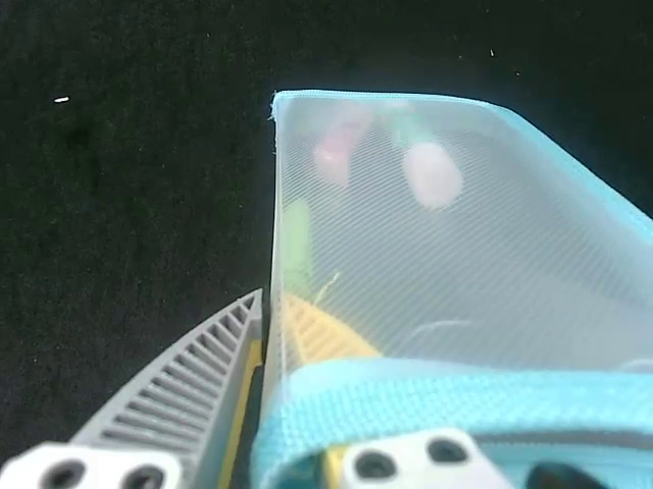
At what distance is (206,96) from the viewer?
26.5 centimetres

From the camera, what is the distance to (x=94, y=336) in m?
0.248

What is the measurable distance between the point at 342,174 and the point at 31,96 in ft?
0.604

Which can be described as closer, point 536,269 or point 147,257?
point 536,269

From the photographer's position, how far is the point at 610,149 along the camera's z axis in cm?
26.2

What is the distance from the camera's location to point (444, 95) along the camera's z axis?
26.7 cm

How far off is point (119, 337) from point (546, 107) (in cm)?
26.8

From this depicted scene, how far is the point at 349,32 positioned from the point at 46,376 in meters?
0.252

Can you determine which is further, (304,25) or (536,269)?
(304,25)

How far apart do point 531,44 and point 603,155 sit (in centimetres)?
7.6

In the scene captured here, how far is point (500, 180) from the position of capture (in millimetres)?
234

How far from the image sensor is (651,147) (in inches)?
10.32

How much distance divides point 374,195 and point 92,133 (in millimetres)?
163

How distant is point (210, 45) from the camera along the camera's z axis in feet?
0.882

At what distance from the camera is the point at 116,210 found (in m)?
0.257

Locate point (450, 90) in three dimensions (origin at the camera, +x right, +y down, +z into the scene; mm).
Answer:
(77, -85, 267)

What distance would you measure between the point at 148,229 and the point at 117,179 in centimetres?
3.3

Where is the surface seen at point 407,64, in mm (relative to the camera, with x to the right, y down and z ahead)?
(53, -100, 268)

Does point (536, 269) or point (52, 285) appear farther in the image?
point (52, 285)

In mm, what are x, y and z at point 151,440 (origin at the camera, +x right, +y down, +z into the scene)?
(-29, 36, 82)

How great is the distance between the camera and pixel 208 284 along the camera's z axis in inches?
9.91
